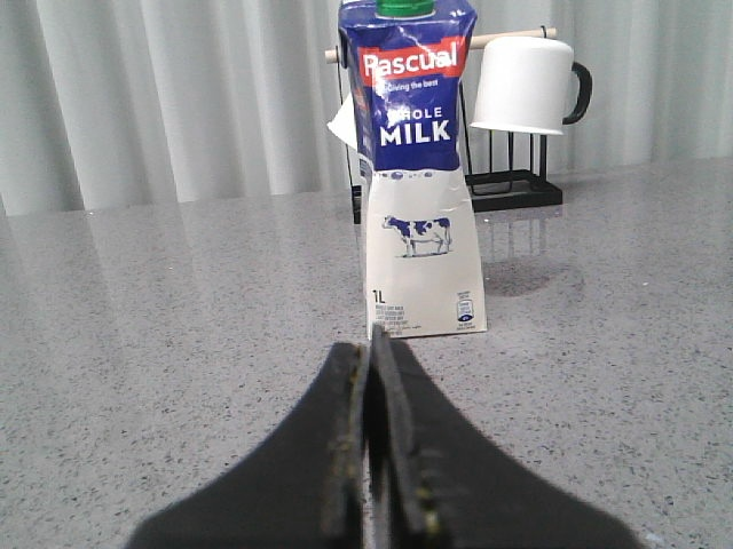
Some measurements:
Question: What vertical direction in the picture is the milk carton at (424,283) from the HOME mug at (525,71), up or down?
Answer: down

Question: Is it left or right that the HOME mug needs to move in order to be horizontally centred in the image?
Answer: left

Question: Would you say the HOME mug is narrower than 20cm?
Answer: yep

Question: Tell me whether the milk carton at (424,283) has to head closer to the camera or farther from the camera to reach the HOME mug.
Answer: farther

